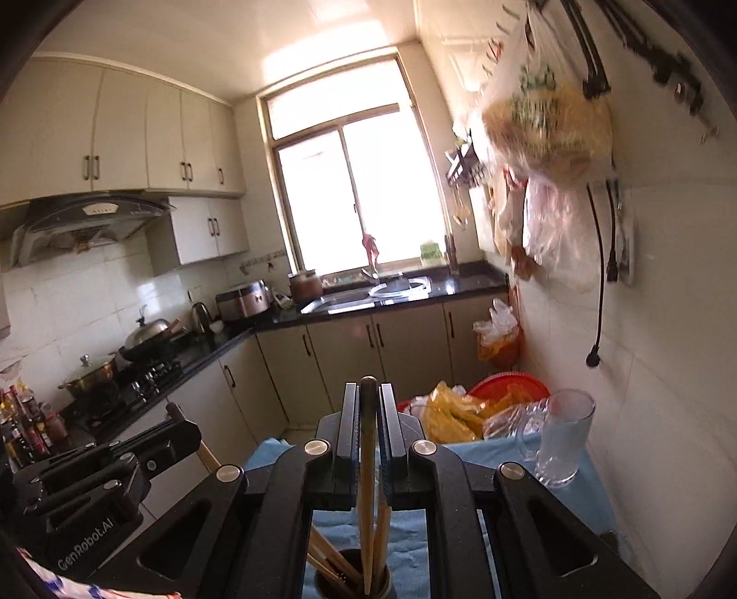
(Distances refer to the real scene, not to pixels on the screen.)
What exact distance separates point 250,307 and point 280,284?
1.761 feet

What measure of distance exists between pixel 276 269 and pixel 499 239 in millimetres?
1628

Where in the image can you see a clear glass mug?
(564, 437)

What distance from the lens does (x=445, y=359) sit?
143.6cm

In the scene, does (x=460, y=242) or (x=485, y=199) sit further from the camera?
(x=460, y=242)

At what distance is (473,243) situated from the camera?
1.668 m

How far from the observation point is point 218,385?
125.5cm

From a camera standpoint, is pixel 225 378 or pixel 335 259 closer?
pixel 225 378

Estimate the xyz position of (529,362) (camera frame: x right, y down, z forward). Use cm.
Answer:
(69.5, 18.5, 103.8)

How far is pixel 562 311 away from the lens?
0.669 m

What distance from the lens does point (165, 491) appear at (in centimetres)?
77.4

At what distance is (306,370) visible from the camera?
1644 millimetres

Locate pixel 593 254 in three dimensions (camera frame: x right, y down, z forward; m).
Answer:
(0.458, -0.127, 0.415)

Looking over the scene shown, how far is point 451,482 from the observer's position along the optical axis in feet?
0.203

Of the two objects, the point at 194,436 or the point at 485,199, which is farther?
the point at 485,199

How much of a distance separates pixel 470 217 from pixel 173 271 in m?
2.001

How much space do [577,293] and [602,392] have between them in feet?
0.836

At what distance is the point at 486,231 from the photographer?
54.17 inches
